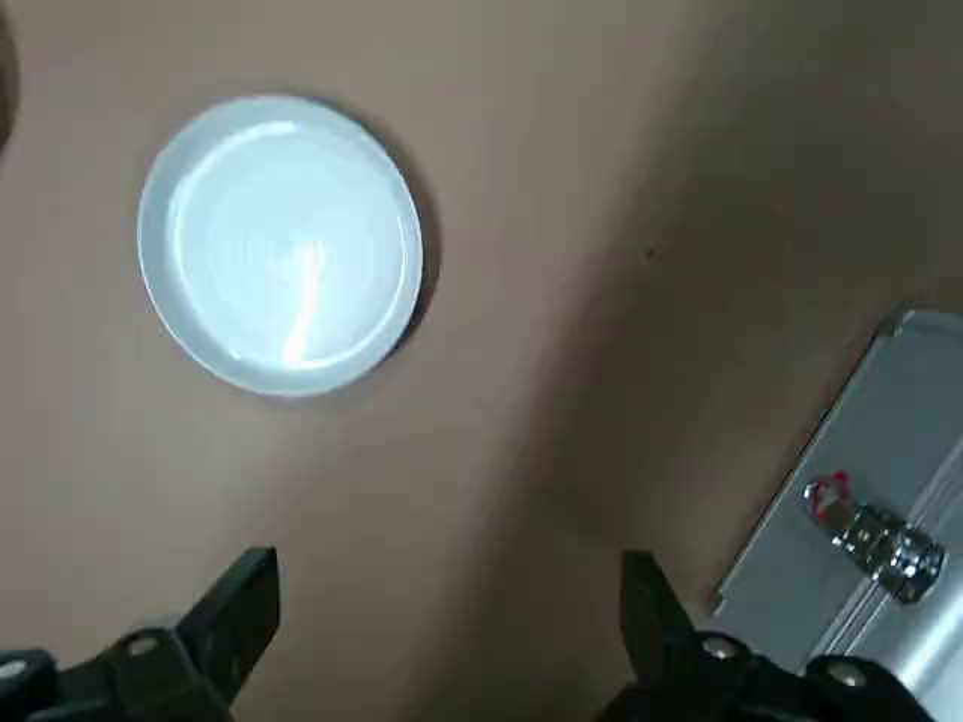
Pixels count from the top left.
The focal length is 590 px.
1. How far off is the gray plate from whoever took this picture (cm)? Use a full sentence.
The distance between the lens and the gray plate is 38.1 cm.
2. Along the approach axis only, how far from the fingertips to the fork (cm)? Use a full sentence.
I can't answer that: there isn't a fork in the photo.
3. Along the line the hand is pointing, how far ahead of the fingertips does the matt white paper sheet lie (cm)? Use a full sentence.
I can't see the matt white paper sheet here.
